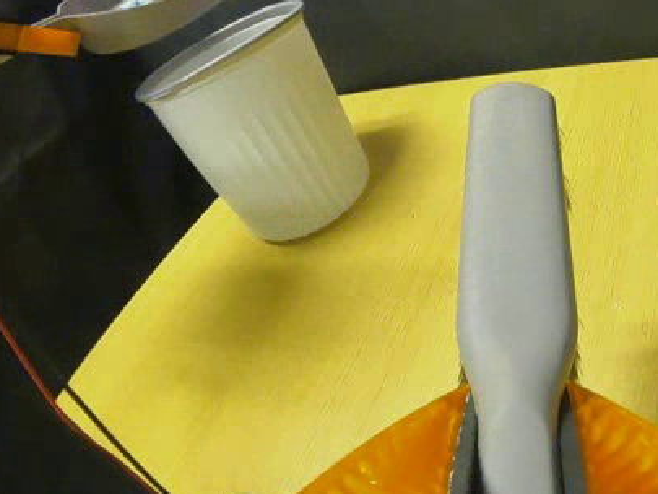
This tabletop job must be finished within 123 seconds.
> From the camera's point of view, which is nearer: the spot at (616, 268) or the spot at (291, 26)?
the spot at (616, 268)
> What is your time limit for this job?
123 seconds
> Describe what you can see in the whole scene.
A white ribbed container with a grey rim stands on a yellow tabletop against a dark background. Your orange gripper fingers hold a grey tool with dark bristles showing along its edges. At the top left, part of another grey object is visible next to an orange piece.
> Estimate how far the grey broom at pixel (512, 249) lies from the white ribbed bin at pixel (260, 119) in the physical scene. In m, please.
0.432 m
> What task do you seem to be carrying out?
You seem to be tidying or sweeping the tabletop with a small grey brush.
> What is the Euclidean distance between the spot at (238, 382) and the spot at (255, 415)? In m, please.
0.051 m
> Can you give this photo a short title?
Robot gripper with brush beside white bin
